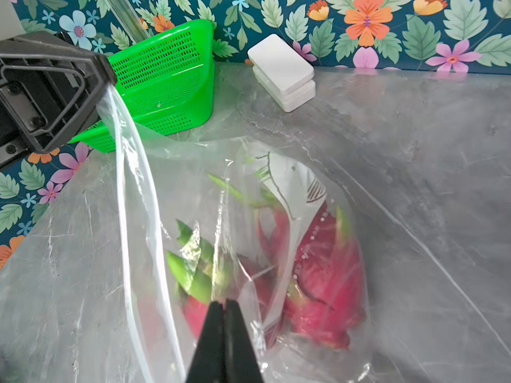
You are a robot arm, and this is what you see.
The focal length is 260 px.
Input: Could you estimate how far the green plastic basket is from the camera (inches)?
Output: 28.5 inches
